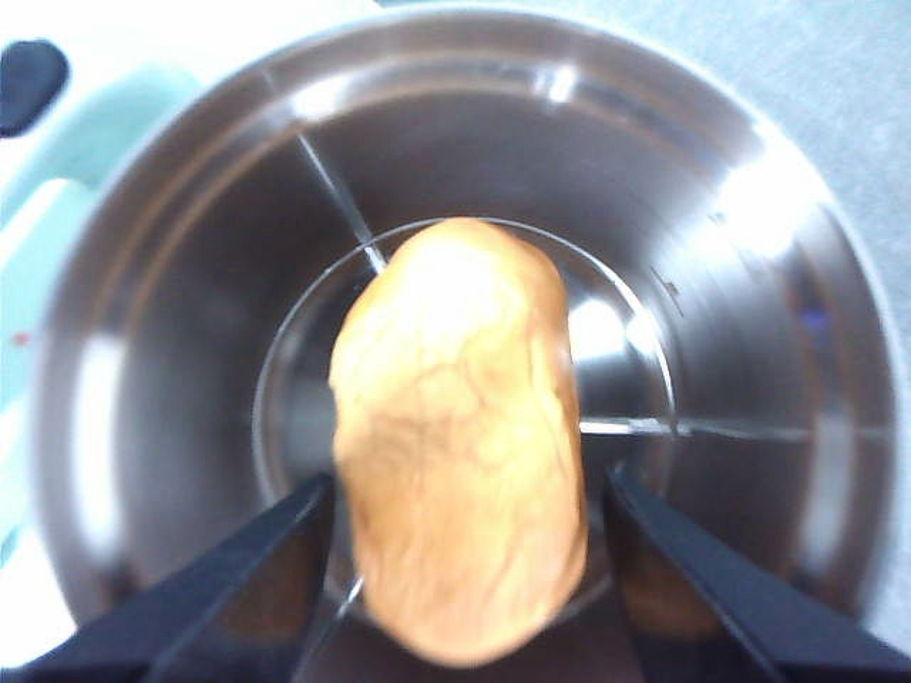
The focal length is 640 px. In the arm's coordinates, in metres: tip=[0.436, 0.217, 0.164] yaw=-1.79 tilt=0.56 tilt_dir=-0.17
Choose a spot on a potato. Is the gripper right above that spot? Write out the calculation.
Potato: pixel (457, 448)
Spot straight below the gripper: (472, 493)
Gap right in the image ≈ -0.002 m
Gap up in the image ≈ 0.009 m
Image right, in the arm's axes = (cos(yaw), sin(yaw)) = (cos(-1.79), sin(-1.79)) = (-0.217, -0.976)
Image up, in the arm's axes = (-sin(yaw), cos(yaw)) = (0.976, -0.217)
Move = gap right * image right + gap up * image up = -0.002 * (-0.217, -0.976) + 0.009 * (0.976, -0.217) = (0.009, 0.000) m
New position = tip + move = (0.436, 0.217) + (0.009, 0.000) = (0.445, 0.217) m
Distance to move = sqrt(0.009^2 + 0.000^2) = 0.009 m
Lined up (within 0.02 m)? 0.009 < 0.02, so yes
